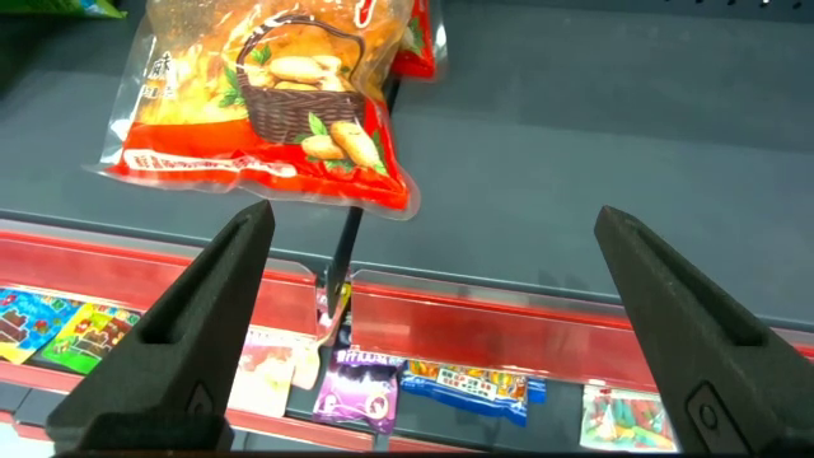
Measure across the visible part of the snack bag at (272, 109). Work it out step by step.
Physical size: about 16.0 cm
Endpoints: (115, 109), (387, 109)
Size in pixels = 387 - 115 = 272 px
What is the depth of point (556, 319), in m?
0.19
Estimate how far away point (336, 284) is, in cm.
20.9
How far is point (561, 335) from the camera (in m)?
0.20
